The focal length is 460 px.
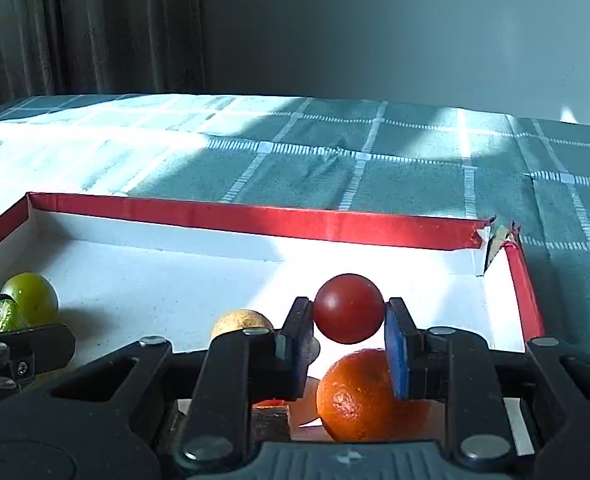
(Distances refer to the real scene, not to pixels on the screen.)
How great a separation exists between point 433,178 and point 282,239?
0.16m

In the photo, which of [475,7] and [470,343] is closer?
[470,343]

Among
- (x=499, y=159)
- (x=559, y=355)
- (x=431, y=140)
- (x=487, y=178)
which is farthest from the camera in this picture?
(x=431, y=140)

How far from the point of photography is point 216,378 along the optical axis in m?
0.08

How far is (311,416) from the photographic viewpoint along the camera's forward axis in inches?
7.60

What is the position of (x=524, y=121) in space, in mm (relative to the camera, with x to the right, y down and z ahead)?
(263, -133, 486)

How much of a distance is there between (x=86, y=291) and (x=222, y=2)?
1108mm

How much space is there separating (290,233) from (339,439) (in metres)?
0.13

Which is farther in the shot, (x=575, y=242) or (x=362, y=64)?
(x=362, y=64)

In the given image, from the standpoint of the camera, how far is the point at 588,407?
0.06 m

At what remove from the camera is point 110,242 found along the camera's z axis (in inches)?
11.88

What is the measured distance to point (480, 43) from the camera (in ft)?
2.88

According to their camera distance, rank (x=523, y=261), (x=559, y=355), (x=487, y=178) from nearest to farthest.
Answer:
(x=559, y=355) → (x=523, y=261) → (x=487, y=178)

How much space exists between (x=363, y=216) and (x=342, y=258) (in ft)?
0.09

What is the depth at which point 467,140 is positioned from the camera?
438 mm

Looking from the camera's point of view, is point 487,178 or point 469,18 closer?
point 487,178

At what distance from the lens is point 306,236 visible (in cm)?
27.1

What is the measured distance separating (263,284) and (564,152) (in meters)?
0.34

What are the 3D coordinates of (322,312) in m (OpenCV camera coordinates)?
(0.008, 0.020, 0.133)

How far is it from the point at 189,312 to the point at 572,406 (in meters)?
0.21

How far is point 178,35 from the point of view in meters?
1.21

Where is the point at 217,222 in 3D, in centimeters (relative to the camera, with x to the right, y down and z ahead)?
(-4.6, -1.0, 28.0)

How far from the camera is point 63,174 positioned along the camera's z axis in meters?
0.41
